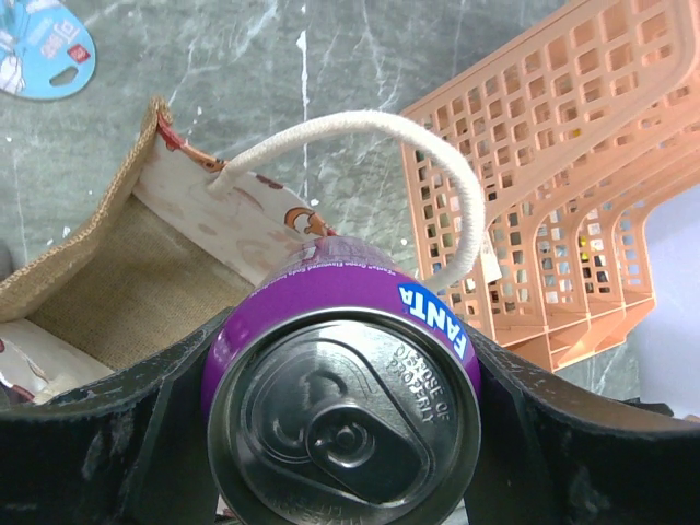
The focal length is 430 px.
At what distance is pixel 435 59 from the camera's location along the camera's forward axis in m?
0.523

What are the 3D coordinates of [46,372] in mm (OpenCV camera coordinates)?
(-137, 48, 191)

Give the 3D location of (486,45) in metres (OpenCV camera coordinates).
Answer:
(0.187, -0.299, 0.577)

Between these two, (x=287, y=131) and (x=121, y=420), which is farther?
(x=287, y=131)

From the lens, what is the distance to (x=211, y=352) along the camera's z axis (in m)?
0.098

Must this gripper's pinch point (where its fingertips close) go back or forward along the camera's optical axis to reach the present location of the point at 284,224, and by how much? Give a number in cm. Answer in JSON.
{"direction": "forward", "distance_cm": 11.0}

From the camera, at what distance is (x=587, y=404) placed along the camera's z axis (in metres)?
0.074

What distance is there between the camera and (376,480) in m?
0.088

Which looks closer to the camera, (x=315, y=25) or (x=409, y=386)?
(x=409, y=386)

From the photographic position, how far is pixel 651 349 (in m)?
0.718

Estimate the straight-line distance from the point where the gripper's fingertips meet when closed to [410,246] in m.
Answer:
0.330

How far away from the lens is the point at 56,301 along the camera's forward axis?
0.969 ft

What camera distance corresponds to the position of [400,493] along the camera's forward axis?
8.9 cm

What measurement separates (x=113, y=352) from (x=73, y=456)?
0.972 ft

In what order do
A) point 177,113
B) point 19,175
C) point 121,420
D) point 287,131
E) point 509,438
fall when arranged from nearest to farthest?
point 121,420 → point 509,438 → point 287,131 → point 19,175 → point 177,113

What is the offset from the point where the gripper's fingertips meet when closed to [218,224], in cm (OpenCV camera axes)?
(-9.1, -4.7, 14.4)

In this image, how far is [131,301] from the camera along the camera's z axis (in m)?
0.320

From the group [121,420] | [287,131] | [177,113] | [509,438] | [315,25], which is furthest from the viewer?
[315,25]

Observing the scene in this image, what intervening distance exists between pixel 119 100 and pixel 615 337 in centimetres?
64.4

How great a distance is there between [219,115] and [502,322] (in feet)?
1.196

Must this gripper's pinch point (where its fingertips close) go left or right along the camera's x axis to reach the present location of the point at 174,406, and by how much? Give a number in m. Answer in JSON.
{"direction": "left", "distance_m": 0.033}

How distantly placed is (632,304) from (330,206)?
40.9 cm

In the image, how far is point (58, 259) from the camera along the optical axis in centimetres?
18.5

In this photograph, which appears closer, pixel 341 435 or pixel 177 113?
pixel 341 435

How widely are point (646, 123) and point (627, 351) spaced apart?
1.568ft

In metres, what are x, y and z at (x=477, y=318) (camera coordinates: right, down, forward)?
(0.123, 0.051, 0.409)

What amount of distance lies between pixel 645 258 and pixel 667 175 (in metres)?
0.145
